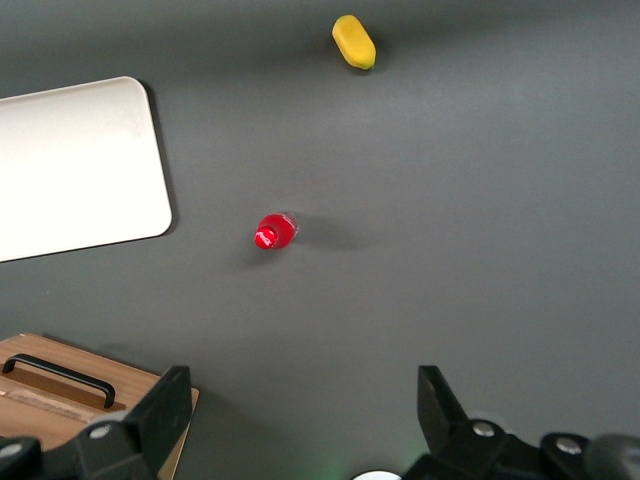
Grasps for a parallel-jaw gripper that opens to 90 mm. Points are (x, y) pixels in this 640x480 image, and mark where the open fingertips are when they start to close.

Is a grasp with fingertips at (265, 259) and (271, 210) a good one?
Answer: Yes

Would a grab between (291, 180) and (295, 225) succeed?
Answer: No

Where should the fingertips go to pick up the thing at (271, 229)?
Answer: [[269, 206], [277, 262]]

